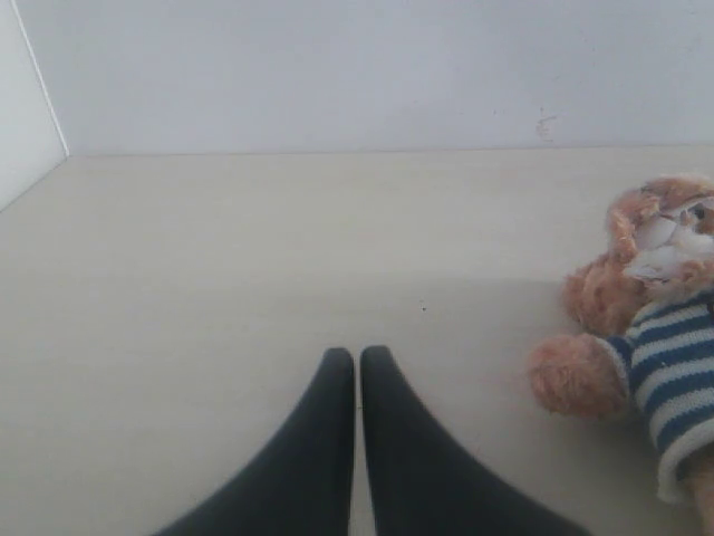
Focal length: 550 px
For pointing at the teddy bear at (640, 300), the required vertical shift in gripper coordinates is down.
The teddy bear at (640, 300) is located 263 mm from the end effector's fingertips.
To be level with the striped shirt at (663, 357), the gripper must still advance 140 mm.
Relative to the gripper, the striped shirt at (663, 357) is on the right.
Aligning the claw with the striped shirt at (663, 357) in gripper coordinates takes 153 mm right and 80 mm down.
